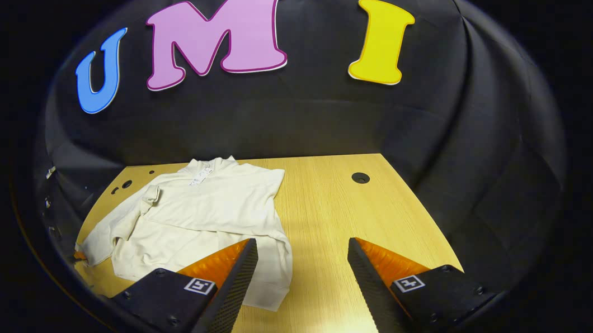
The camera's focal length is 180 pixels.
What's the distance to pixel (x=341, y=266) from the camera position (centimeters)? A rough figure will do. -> 29 cm or so.
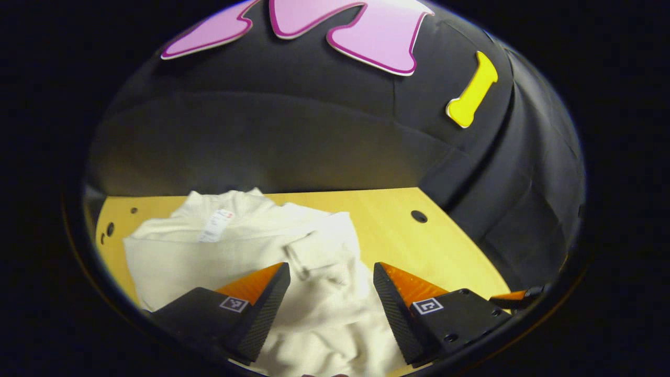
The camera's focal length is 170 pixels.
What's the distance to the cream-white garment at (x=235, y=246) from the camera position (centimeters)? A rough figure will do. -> 21 cm or so.
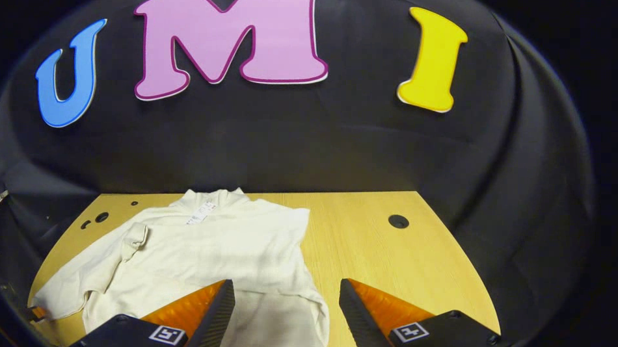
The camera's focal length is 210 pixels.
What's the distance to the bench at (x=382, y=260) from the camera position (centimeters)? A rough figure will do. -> 37 cm or so.
